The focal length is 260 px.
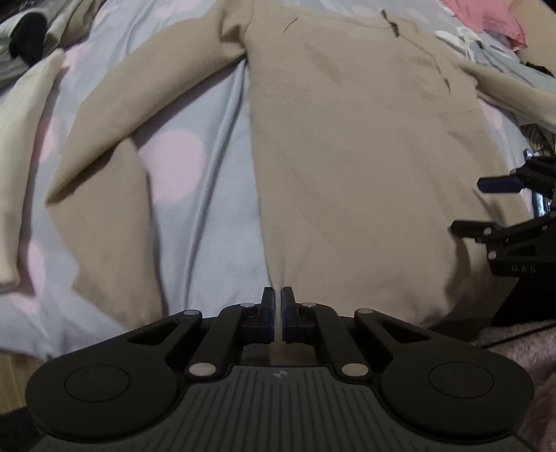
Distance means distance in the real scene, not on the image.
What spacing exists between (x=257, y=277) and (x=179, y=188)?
0.088m

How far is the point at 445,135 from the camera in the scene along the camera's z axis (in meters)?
0.240

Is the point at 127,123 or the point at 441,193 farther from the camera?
the point at 441,193

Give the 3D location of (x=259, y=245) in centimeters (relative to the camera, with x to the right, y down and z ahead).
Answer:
(-1.4, 1.0, 18.1)

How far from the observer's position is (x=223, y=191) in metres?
0.189

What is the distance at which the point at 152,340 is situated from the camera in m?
0.076

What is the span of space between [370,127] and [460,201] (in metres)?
0.120

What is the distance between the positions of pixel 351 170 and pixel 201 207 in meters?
0.122

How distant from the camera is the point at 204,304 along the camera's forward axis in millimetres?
162

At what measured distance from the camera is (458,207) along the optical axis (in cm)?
21.6

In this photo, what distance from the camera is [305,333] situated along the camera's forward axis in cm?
9.6

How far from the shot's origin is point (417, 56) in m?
0.286

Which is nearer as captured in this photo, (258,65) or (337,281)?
(337,281)

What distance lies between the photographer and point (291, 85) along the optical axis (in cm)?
21.8

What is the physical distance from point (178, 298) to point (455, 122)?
0.352m

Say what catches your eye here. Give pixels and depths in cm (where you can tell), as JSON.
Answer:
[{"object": "beige sweater", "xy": [347, 156], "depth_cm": 20.9}, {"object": "cream garment", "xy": [21, 167]}, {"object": "pink pillow", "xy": [487, 17]}]

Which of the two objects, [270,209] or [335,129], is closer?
[270,209]

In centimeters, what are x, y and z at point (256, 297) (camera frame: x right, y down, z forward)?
(-1.5, 4.4, 16.8)
